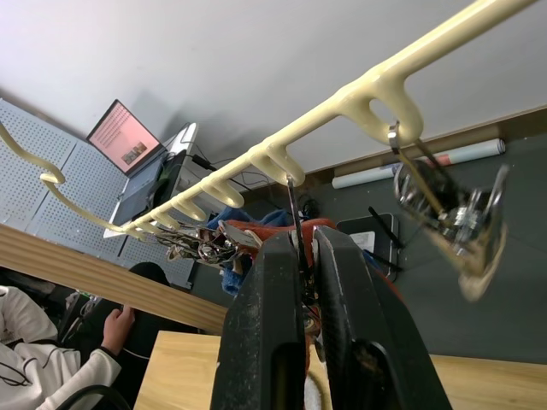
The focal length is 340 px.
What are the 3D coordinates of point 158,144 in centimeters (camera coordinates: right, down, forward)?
(-48.2, -24.2, 139.3)

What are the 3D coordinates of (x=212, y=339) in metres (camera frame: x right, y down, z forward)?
(-0.112, 0.249, 0.604)

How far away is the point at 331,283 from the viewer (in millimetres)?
74

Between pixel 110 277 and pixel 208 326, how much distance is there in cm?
20.9

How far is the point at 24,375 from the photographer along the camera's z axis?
3.016ft

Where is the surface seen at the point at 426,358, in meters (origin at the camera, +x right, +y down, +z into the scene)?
(0.028, 0.029, 0.061)

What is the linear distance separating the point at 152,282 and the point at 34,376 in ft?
2.125

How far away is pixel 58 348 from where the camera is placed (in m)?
1.021

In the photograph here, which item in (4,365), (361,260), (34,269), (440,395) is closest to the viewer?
(440,395)

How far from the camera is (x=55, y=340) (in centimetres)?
107.5

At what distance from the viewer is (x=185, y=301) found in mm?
640

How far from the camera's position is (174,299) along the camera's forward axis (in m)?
0.629

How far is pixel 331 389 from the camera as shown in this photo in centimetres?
6.9

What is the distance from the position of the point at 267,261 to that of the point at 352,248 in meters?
0.021

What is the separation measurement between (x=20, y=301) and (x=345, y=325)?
126.4 cm

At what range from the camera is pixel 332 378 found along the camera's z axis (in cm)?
6.7

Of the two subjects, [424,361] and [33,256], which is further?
[33,256]

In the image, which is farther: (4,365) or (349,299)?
(4,365)

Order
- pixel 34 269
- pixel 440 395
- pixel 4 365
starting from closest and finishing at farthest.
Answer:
pixel 440 395 → pixel 34 269 → pixel 4 365

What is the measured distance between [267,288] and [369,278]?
0.023m

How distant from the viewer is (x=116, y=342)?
1.028 metres

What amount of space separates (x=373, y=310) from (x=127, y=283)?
1.968 ft

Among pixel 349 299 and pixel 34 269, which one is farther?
pixel 34 269
